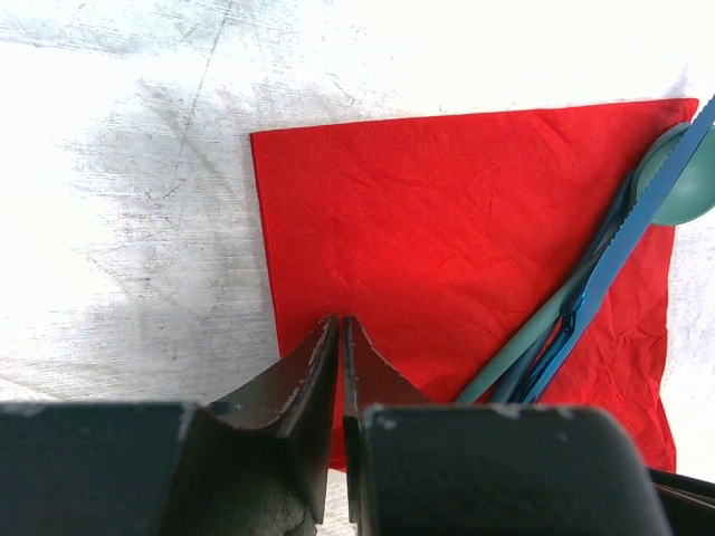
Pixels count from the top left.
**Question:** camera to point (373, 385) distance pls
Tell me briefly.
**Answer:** It's about 3.4 inches away.

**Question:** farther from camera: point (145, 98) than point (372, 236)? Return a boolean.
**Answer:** False

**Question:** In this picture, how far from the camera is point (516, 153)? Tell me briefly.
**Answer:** The camera is 6.4 inches from point (516, 153).

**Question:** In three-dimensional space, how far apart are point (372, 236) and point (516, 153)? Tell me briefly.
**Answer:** Looks like 2.5 inches.

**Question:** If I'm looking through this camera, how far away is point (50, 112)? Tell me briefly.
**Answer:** Looks like 4.1 inches.

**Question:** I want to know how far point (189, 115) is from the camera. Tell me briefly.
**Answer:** Somewhere near 4.6 inches.

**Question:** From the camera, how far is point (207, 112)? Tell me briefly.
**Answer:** Roughly 4.7 inches from the viewpoint.

